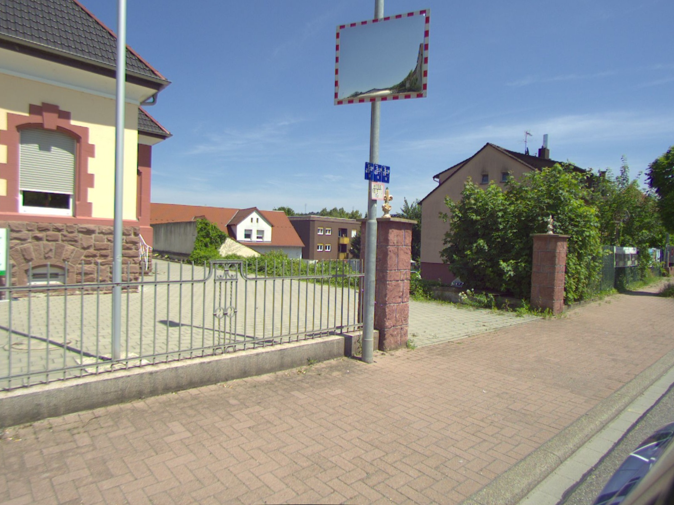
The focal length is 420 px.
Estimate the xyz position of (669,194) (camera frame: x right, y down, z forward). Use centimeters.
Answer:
(1137, -194, 1520)

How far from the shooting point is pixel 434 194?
4142 centimetres

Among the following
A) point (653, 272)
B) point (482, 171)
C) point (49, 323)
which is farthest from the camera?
point (482, 171)

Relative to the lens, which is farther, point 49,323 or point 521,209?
point 521,209

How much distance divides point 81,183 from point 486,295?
10564 mm

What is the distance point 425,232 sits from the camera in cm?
4212

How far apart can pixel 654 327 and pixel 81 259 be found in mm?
12742

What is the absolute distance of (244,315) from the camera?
797cm

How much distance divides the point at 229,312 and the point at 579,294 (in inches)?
331

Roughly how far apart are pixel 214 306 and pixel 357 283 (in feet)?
14.6

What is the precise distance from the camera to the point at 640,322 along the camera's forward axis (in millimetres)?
8998

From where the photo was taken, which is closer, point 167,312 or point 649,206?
point 167,312

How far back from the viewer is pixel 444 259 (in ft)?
42.1

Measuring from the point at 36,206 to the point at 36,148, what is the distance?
1.39 m

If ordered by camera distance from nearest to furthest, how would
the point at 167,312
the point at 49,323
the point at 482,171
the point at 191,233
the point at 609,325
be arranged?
1. the point at 49,323
2. the point at 167,312
3. the point at 609,325
4. the point at 191,233
5. the point at 482,171

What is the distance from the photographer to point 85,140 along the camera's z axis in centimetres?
1029

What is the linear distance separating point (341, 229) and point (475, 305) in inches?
2683

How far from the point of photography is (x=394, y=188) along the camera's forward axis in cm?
515

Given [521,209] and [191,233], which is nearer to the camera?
[521,209]

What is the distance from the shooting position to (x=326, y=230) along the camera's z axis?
2917 inches

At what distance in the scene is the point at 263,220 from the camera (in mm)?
44500

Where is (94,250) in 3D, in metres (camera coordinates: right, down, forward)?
(-6.30, -0.06, 10.43)

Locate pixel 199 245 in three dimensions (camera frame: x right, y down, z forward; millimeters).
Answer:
(-8929, -420, 26623)
